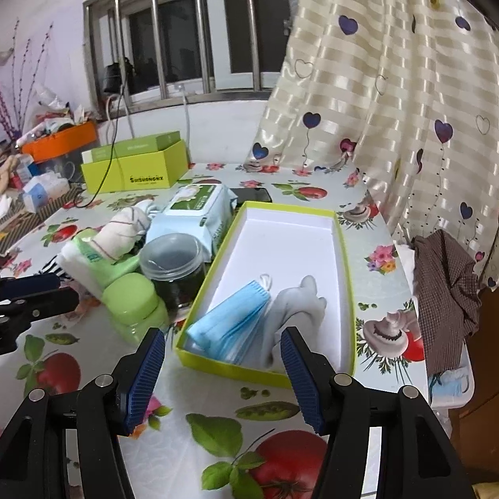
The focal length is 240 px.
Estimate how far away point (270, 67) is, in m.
0.497
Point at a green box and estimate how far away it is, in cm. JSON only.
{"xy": [156, 141], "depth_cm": 49.2}
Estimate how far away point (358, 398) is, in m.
0.062
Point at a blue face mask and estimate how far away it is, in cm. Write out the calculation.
Location: (224, 332)
Edge pixels: (219, 304), (249, 345)
Span in pixels = √((249 − 219)² + (345 − 304)²) = 51 px
Real span ≈ 4.7 cm
Distance from the camera = focal length × real span / span in pixels = 240 × 4.7 / 51 = 22.1 cm
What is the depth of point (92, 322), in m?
0.263
